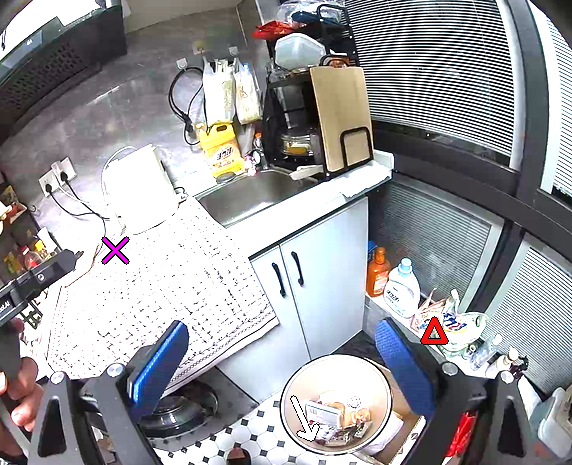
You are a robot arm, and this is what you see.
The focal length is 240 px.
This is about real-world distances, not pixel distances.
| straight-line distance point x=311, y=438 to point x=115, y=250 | 845 mm. |
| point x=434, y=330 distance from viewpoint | 696 mm. |
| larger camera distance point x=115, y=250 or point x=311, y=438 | Point x=115, y=250. |
